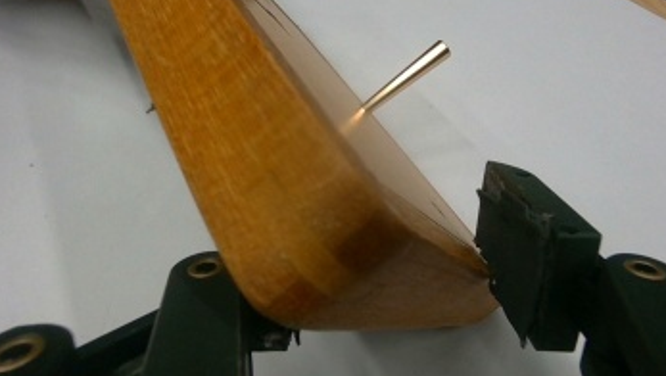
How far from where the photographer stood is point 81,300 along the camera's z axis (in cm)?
14.1

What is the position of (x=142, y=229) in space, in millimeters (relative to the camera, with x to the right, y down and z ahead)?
(-70, 15, 159)

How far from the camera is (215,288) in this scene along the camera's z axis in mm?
68

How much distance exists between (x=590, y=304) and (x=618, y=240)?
0.393ft

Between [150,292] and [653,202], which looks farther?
[653,202]

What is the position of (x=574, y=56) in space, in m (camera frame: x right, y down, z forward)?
(0.151, -0.082, 0.249)

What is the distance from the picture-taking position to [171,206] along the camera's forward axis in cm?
16.6

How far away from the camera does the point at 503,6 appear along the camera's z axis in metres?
0.282

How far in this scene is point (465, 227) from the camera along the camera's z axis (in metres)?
0.164

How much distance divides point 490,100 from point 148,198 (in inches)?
6.73

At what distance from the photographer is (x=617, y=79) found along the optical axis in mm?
237

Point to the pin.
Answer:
(409, 73)

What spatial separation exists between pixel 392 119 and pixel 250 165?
148 millimetres

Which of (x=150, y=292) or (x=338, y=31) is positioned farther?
(x=338, y=31)

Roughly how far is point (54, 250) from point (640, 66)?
1.056 feet

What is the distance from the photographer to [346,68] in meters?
0.227

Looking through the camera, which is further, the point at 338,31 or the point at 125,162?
the point at 338,31

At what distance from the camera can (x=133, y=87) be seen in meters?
0.208
